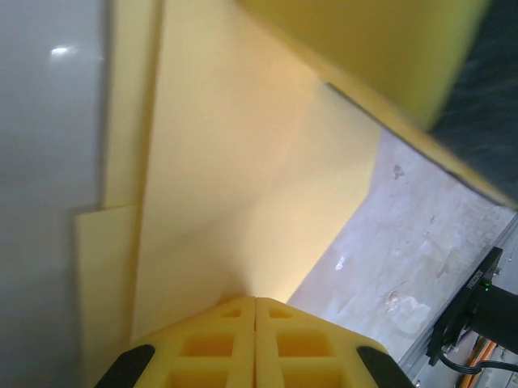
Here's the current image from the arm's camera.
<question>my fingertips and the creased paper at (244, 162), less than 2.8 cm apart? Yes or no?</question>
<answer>no</answer>
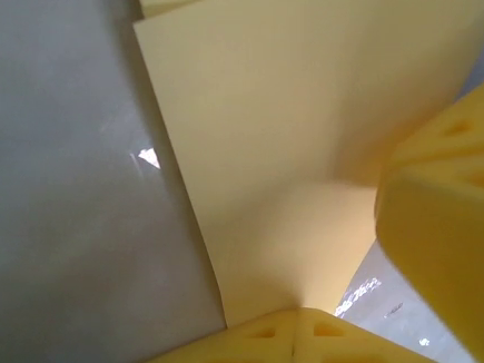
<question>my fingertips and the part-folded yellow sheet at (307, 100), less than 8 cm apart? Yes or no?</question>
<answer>yes</answer>
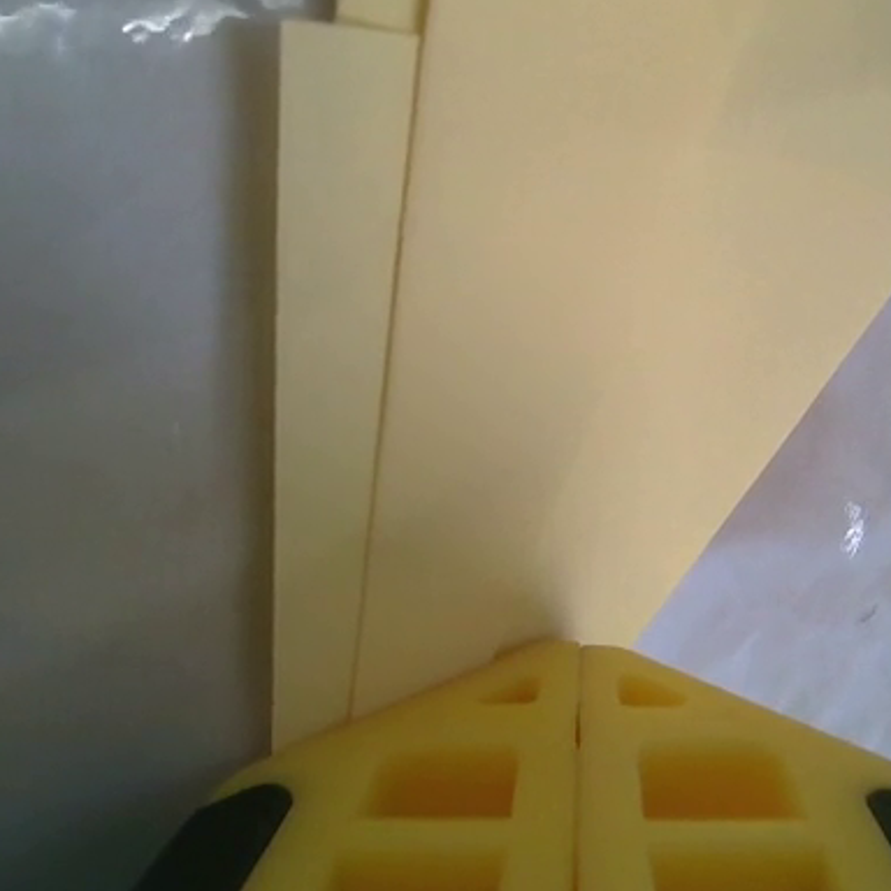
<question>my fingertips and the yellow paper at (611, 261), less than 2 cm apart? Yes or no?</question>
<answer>no</answer>
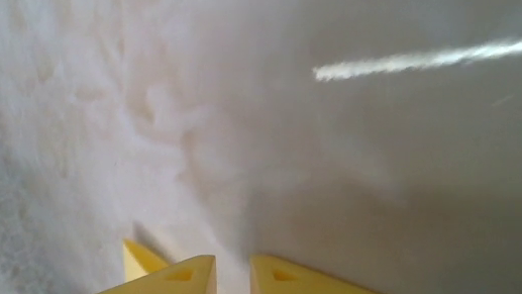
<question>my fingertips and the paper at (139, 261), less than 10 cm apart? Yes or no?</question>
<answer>yes</answer>
